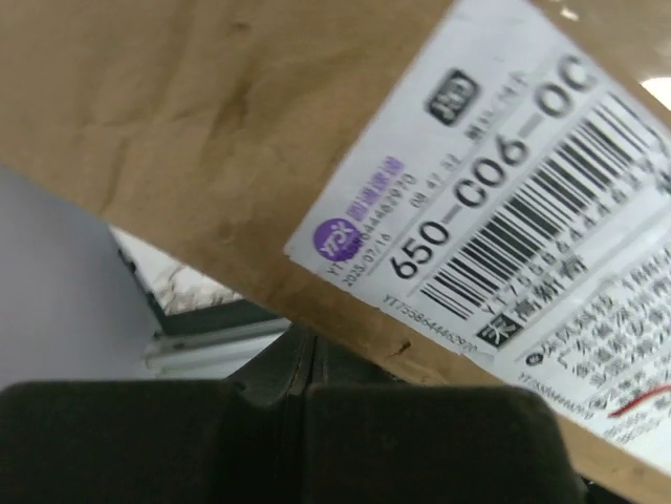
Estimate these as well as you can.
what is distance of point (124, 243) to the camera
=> About 11.9 in.
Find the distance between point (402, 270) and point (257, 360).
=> About 1.5 in.
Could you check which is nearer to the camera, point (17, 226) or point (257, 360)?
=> Point (257, 360).
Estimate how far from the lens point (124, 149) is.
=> About 2.9 in.
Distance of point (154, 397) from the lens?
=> About 1.3 in.
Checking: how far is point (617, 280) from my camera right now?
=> About 2.9 in.
